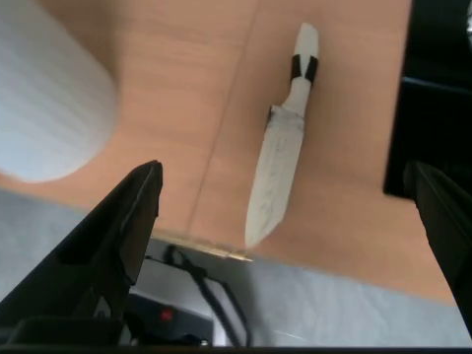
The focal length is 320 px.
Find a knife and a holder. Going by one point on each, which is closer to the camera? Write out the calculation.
Knife: pixel (278, 161), depth ≈ 36.0 cm
Holder: pixel (16, 107), depth ≈ 26.4 cm
Compare the depths: 26.4 < 36.0
Answer: holder
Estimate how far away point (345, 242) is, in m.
0.350
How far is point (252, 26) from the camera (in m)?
0.426
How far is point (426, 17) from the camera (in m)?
0.415
